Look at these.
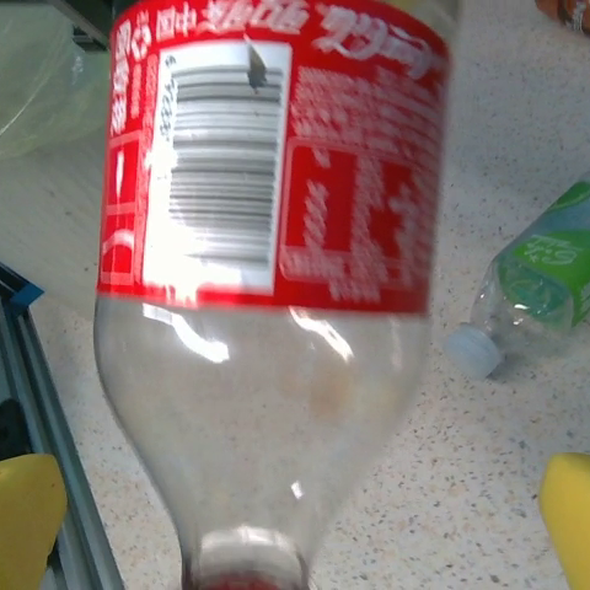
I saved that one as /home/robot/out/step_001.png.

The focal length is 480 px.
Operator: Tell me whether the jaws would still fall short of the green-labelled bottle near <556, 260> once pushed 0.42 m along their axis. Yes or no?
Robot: No.
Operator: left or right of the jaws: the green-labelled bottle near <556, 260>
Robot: right
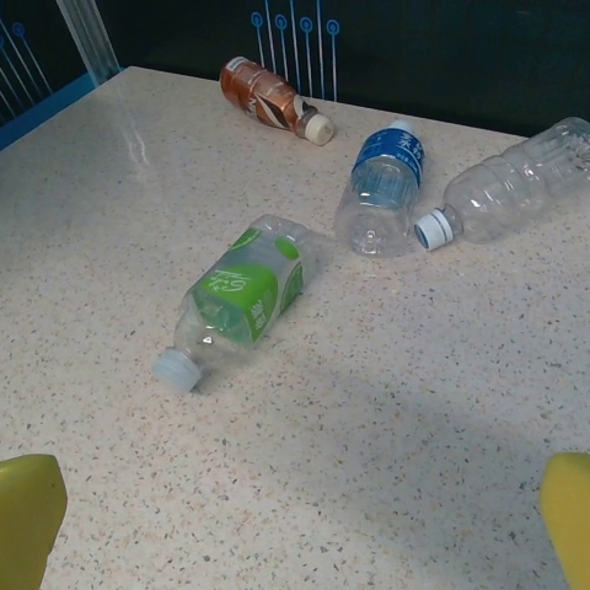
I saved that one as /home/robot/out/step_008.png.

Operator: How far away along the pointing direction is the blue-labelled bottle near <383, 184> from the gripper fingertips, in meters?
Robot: 0.339
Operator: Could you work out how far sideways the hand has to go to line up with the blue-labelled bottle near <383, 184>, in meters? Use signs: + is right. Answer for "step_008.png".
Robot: 0.074
